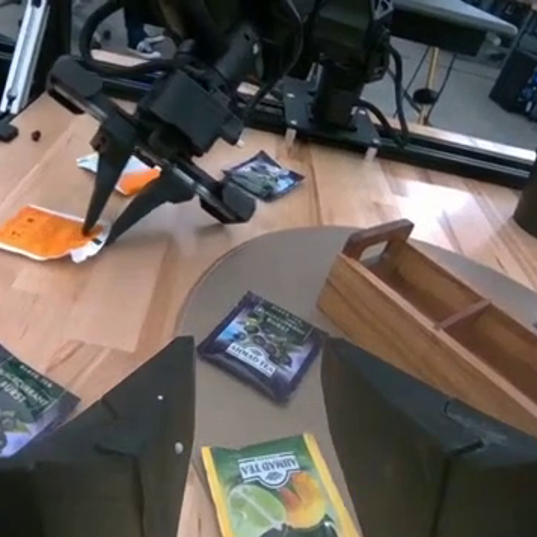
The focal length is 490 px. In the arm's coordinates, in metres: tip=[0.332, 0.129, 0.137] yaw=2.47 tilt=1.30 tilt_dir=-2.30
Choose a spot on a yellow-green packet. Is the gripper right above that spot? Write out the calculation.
Yellow-green packet: pixel (278, 503)
Where the gripper would land: below the image
Gap right in the image ≈ 0.045 m
Gap up in the image ≈ 0.047 m
Image right, in the arm's axes = (cos(yaw), sin(yaw)) = (cos(2.47), sin(2.47)) = (-0.783, 0.622)
Image up, in the arm's axes = (-sin(yaw), cos(yaw)) = (-0.622, -0.783)
Move = gap right · image right + gap up · image up = 0.045 · (-0.783, 0.622) + 0.047 · (-0.622, -0.783) = (-0.064, -0.009) m
Target = tip + move = (0.332, 0.129) + (-0.064, -0.009) = (0.268, 0.120) m
Distance to move = √((-0.064)² + (-0.009)²) = 0.065 m
Lined up (within 0.02 m)? 0.065 ≥ 0.02, so no
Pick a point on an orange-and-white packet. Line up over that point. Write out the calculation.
Orange-and-white packet: pixel (39, 234)
Where the gripper would land: below the image
Gap right in the image ≈ -0.124 m
Gap up in the image ≈ 0.241 m
Image right, in the arm's axes = (cos(yaw), sin(yaw)) = (cos(2.47), sin(2.47)) = (-0.783, 0.622)
Image up, in the arm's axes = (-sin(yaw), cos(yaw)) = (-0.622, -0.783)
Move = gap right · image right + gap up · image up = -0.124 · (-0.783, 0.622) + 0.241 · (-0.622, -0.783) = (-0.053, -0.266) m
Target = tip + move = (0.332, 0.129) + (-0.053, -0.266) = (0.279, -0.137) m
Distance to move = √((-0.053)² + (-0.266)²) = 0.271 m
Lined up before moving (within 0.02 m)? 0.271 ≥ 0.02, so no
